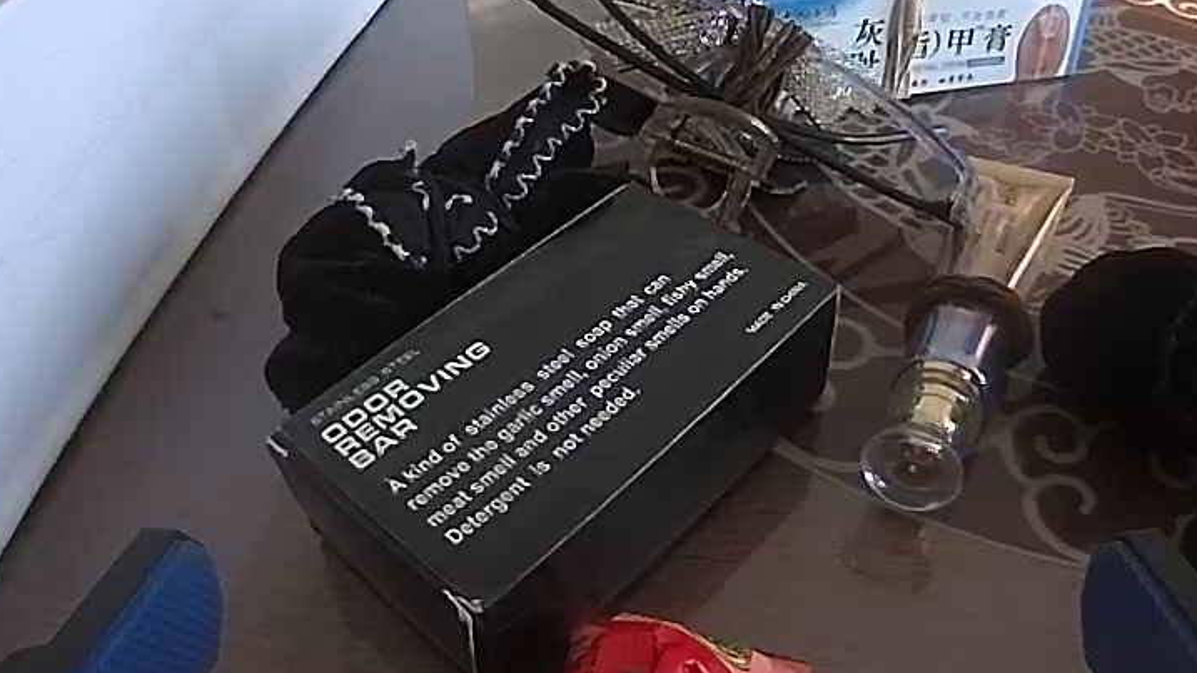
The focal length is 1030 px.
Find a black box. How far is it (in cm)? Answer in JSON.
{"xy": [518, 460], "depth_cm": 17.4}
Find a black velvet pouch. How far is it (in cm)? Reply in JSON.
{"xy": [416, 234], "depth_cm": 21.6}
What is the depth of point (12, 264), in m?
0.193
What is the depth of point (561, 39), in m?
0.368
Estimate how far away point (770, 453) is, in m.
0.217
